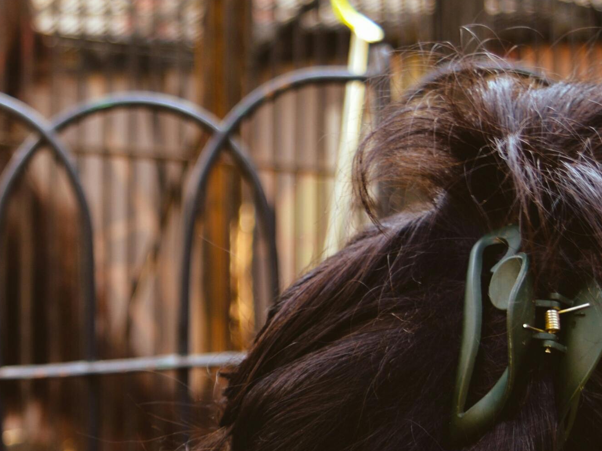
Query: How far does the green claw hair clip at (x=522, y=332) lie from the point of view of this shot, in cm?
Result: Approx. 76.8 centimeters.
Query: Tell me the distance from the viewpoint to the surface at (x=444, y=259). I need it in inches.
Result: Approx. 32.3 inches.
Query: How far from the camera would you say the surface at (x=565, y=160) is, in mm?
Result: Approx. 791 millimeters.
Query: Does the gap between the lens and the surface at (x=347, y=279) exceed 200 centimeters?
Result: No.
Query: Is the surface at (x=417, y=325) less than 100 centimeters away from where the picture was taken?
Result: Yes.
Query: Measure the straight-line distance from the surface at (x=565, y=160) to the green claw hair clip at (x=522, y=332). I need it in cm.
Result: Approx. 9.2 centimeters.
